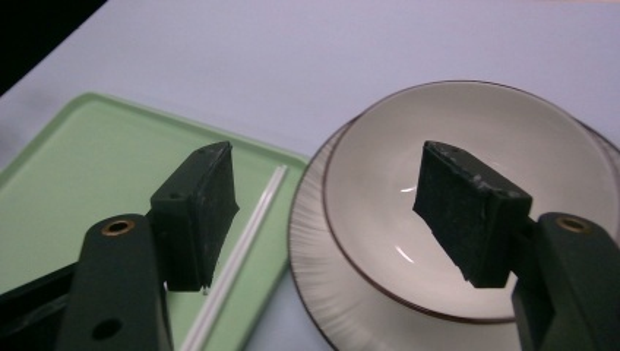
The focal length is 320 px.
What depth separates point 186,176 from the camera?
83 millimetres

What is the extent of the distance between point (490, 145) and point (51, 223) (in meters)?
0.382

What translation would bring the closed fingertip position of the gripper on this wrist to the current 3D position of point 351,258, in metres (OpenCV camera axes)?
(0.009, 0.028, 0.018)

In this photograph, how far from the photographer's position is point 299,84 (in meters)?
0.305

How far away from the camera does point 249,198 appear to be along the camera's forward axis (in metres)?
0.249

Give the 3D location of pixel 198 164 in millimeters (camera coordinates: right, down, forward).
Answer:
(-31, -3, 89)

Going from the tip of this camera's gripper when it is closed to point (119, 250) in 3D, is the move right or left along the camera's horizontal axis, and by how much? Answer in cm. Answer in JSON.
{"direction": "left", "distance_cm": 4.7}

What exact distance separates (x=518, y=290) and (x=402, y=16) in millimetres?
302

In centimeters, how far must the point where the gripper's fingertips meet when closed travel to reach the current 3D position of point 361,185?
6.4

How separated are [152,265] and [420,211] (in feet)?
0.276

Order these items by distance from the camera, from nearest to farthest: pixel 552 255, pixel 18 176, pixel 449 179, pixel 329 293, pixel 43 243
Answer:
pixel 552 255
pixel 449 179
pixel 329 293
pixel 43 243
pixel 18 176

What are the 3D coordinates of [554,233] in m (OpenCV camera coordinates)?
(0.052, 0.012, 0.066)

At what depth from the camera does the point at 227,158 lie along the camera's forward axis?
98mm

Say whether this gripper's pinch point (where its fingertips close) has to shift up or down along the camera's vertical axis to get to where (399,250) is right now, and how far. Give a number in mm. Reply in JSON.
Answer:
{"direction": "down", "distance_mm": 34}

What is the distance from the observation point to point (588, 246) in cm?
6.3

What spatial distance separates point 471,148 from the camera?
16.8cm

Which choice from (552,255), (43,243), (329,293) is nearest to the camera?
(552,255)

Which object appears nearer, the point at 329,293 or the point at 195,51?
the point at 329,293

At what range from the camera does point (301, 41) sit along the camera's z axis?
0.339 meters

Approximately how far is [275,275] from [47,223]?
0.263 m

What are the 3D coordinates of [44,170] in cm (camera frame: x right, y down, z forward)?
(-30.3, -0.5, 36.1)

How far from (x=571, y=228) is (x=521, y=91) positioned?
0.336 ft

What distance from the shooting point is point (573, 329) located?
0.051m

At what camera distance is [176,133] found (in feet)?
1.041

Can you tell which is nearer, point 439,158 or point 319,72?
point 439,158

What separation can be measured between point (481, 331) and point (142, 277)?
0.165 metres

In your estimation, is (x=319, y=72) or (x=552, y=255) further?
(x=319, y=72)
